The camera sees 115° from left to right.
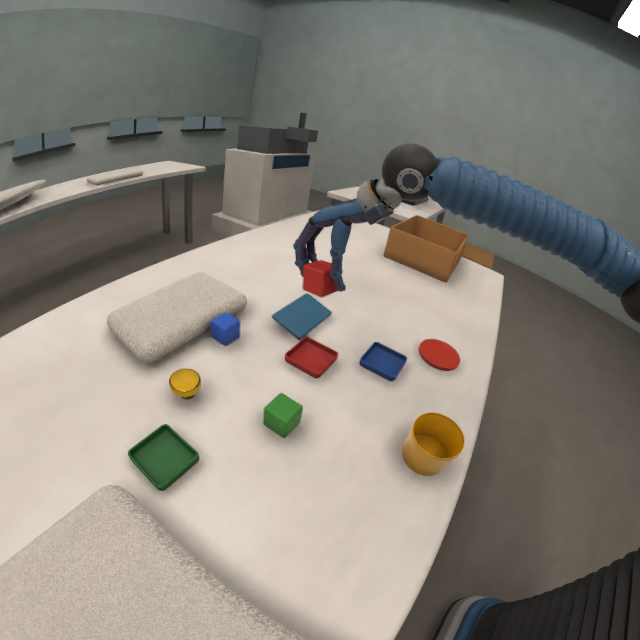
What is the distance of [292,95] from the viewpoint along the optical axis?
5.214m

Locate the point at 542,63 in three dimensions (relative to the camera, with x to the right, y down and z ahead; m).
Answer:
(3.306, -3.811, 2.792)

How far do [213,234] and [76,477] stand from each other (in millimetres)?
3329

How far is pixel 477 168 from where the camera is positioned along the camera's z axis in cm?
37.5

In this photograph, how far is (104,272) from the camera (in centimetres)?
239.4

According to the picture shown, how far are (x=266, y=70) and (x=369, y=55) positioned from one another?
233.5 centimetres

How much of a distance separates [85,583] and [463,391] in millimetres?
778

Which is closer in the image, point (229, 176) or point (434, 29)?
point (229, 176)

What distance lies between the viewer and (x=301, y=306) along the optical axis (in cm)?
80.8

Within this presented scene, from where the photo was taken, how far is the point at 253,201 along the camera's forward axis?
3.067 metres

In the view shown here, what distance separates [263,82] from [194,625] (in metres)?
7.495

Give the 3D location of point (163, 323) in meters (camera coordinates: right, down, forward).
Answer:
(-0.337, 0.008, 0.631)

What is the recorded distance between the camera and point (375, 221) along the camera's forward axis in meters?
0.376

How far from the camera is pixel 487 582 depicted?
0.907 m

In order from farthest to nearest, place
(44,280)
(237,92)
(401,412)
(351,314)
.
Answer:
(237,92) → (44,280) → (351,314) → (401,412)

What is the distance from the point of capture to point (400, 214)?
2.103 meters

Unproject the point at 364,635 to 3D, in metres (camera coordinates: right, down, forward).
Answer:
(0.057, 0.405, 0.263)

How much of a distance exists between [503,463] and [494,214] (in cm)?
163.5

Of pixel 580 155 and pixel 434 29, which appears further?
pixel 434 29

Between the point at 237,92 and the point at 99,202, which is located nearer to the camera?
the point at 99,202

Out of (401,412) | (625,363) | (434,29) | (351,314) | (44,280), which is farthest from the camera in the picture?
(434,29)

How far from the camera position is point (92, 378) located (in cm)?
52.6

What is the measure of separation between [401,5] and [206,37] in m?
3.465
